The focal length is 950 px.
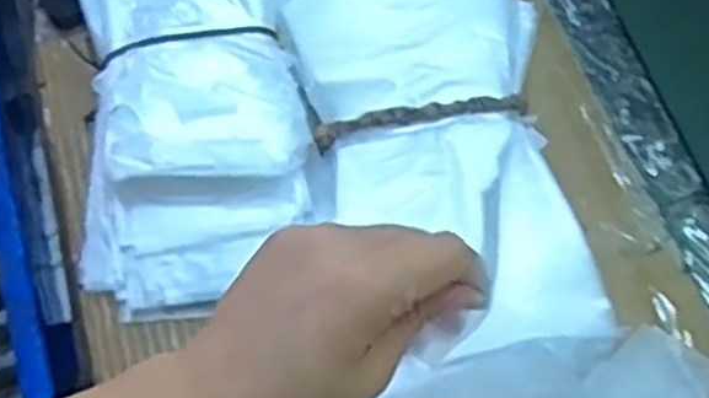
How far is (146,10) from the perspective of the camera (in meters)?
0.564

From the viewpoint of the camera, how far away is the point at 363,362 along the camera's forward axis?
1.185ft

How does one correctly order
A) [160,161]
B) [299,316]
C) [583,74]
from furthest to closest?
1. [583,74]
2. [160,161]
3. [299,316]

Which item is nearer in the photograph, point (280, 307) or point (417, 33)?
point (280, 307)

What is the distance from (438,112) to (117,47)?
195 mm

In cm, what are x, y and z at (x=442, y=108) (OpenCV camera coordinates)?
(4.8, -4.9, 50.9)

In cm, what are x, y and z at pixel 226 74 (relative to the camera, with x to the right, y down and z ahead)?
(-7.2, -7.1, 54.3)

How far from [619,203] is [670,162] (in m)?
0.044

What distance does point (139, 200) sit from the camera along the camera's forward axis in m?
0.533

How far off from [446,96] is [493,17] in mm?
64

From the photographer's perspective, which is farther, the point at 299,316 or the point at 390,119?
the point at 390,119

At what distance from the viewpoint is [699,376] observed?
0.456 m

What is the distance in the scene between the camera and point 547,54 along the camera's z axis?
58.2cm

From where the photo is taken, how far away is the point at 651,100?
1.872 ft

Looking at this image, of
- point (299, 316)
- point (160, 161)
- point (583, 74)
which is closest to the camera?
point (299, 316)

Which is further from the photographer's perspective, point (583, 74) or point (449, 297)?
point (583, 74)

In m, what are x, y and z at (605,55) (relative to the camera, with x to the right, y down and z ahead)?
(0.158, -0.090, 0.584)

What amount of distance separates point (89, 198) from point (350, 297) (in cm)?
25.3

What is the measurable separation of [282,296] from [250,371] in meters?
0.028

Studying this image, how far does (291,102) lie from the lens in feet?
1.764

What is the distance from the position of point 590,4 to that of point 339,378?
349 millimetres

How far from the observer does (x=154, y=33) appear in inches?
22.17

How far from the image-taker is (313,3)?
54.1 cm
